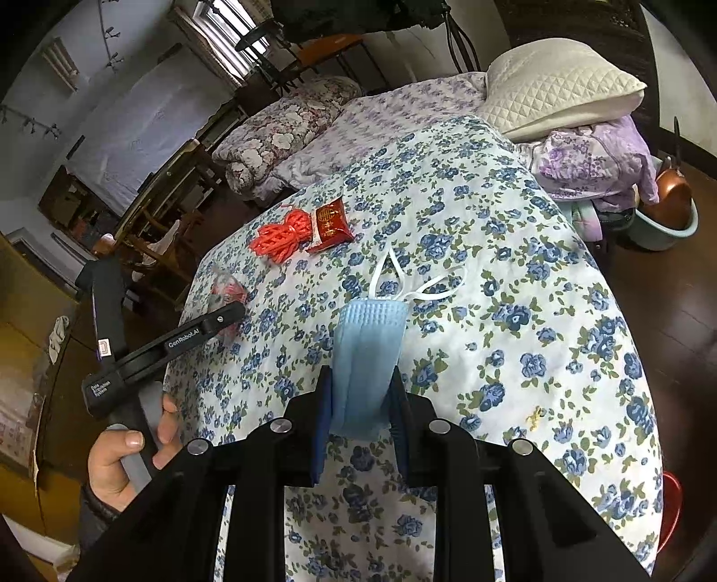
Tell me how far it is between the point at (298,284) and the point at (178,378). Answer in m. 0.216 metres
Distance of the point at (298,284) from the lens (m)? 0.255 metres
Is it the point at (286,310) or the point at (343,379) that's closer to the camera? the point at (343,379)
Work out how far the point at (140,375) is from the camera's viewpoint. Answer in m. 0.139 metres
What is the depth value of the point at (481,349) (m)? 0.143 metres
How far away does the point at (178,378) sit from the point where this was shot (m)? 0.294 metres
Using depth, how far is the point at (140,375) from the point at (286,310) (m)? 0.140 metres
